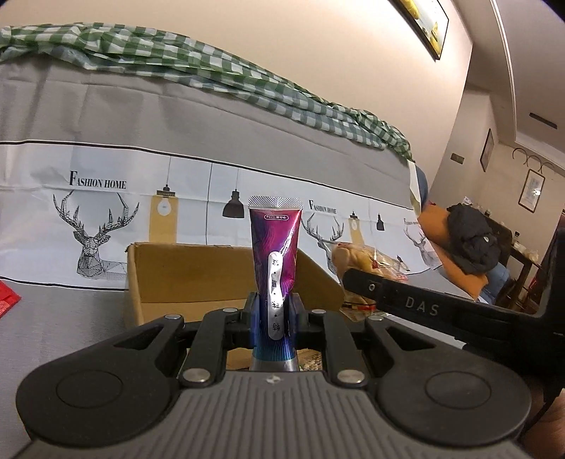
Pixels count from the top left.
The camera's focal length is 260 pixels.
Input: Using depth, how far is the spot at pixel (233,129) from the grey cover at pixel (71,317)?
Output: 51.2 centimetres.
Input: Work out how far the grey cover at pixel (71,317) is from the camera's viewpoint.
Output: 27.4 centimetres.
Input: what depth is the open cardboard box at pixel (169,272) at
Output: 33.5 centimetres.
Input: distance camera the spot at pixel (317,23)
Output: 70.1 centimetres.
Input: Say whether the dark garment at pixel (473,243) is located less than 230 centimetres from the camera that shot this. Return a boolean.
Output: True
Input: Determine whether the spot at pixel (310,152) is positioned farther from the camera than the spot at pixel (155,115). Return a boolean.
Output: True
